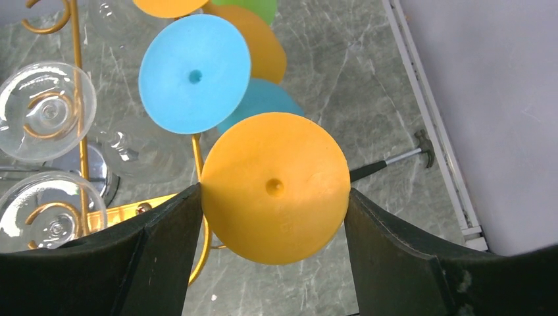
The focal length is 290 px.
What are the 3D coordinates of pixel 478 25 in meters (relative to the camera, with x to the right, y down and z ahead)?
(0.279, -0.189, 0.406)

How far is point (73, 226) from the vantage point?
0.173 metres

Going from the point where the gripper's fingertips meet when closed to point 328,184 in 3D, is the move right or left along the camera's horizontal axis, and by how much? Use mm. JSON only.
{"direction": "right", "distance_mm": 27}

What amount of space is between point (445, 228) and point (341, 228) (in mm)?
172

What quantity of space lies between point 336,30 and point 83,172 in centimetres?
50.4

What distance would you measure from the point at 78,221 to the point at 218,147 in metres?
0.107

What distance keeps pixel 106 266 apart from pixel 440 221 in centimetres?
51.4

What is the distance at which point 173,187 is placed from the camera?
0.515m

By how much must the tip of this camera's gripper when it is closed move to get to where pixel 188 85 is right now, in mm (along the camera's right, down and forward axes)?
(-54, -63, 28)

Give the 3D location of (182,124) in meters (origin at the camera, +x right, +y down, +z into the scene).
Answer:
(-0.061, -0.019, 0.170)

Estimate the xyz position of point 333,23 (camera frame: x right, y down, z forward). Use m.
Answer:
(0.097, -0.259, 0.553)

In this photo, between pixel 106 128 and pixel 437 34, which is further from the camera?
pixel 106 128

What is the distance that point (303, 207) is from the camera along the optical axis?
14.0 centimetres

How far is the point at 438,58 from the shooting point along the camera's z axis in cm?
51.8

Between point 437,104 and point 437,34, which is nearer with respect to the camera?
point 437,34

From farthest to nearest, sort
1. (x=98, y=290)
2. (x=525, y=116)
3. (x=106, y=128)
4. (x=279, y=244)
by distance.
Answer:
(x=106, y=128) > (x=525, y=116) > (x=279, y=244) > (x=98, y=290)

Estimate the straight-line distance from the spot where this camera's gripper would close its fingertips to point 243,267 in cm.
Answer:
37.9

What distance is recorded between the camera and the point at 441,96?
1.762 ft

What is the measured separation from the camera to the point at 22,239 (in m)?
0.171

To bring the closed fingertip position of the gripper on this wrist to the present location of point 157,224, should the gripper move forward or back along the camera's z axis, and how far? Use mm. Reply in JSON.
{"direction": "back", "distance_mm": 56}

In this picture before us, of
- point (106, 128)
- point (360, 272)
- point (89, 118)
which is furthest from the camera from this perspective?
point (106, 128)

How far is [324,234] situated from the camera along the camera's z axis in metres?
0.140

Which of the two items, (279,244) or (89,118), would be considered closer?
(279,244)

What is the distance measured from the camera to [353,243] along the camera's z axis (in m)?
0.125

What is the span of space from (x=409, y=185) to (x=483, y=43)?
23.8 cm

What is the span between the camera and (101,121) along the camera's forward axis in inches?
21.68

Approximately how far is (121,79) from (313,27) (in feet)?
1.292
